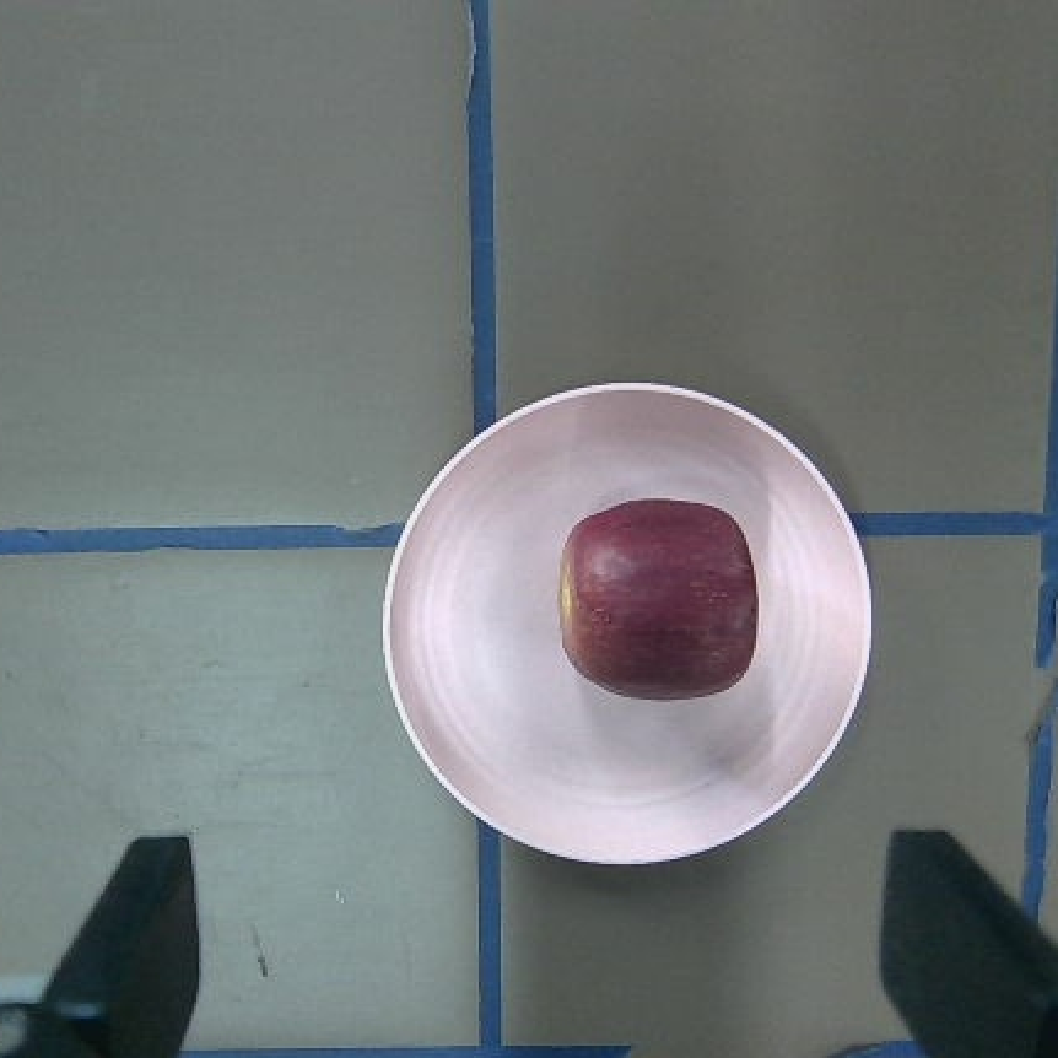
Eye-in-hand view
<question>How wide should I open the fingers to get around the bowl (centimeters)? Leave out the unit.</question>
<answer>19.7</answer>
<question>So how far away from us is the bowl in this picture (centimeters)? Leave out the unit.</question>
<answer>49.5</answer>
